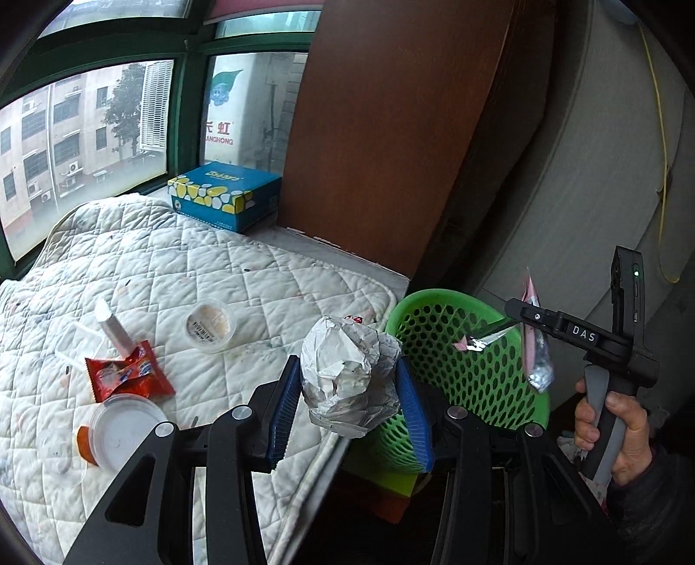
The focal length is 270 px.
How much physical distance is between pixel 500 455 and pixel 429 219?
1.346ft

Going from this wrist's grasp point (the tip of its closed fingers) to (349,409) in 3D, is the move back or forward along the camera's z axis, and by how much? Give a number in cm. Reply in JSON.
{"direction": "back", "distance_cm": 2.4}

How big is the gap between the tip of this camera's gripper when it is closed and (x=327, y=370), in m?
0.03

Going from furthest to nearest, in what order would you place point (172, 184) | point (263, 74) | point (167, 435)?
1. point (263, 74)
2. point (172, 184)
3. point (167, 435)

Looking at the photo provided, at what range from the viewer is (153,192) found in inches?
22.98

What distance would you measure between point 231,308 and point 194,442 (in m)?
0.31

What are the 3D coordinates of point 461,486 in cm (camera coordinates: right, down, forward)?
(2.7, 4.5, 4.7)

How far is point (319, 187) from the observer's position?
459mm

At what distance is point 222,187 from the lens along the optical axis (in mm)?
453

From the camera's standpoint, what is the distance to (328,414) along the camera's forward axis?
10.7cm

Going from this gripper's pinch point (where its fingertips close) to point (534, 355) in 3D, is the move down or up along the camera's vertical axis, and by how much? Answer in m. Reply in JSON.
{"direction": "down", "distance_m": 0.021}

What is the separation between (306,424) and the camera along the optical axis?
25.6 cm

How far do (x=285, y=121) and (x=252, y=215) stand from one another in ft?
2.47

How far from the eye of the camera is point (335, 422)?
0.373 ft

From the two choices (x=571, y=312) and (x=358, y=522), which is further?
(x=571, y=312)

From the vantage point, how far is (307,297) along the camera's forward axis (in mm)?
400

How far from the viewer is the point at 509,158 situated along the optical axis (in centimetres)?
53.8

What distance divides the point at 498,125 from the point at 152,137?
954 millimetres

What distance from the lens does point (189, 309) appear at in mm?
332

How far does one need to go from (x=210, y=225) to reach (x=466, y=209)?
0.65 meters

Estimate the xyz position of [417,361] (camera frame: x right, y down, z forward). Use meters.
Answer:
(0.133, 0.124, 0.482)

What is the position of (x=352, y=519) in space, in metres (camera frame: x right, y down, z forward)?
(0.011, 0.419, 0.371)

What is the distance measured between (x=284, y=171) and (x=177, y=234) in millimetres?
245

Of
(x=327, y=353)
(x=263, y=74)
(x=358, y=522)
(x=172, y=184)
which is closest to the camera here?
(x=327, y=353)

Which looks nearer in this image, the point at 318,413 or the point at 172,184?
the point at 318,413

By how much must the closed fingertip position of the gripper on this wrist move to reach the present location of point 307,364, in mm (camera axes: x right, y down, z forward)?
(-16, -6, -21)

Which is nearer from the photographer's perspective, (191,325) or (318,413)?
(318,413)
